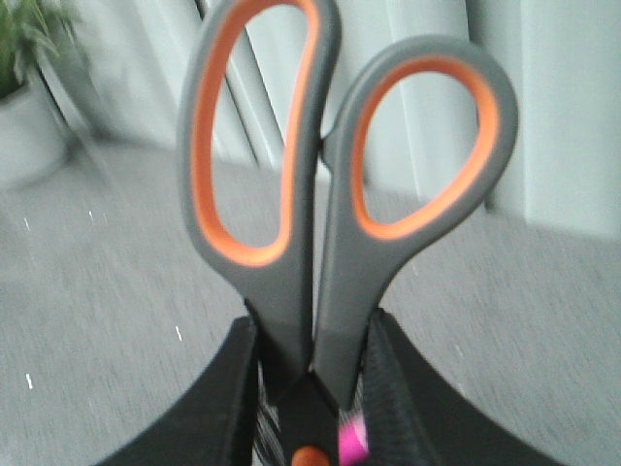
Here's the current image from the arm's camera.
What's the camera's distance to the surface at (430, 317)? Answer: 0.41 metres.
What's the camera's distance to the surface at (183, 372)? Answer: 0.42 metres.
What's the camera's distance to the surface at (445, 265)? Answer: 0.46 metres.
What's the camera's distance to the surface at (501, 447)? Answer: 0.06 metres.
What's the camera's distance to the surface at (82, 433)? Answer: 0.40 metres.
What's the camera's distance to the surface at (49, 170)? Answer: 0.86 metres.
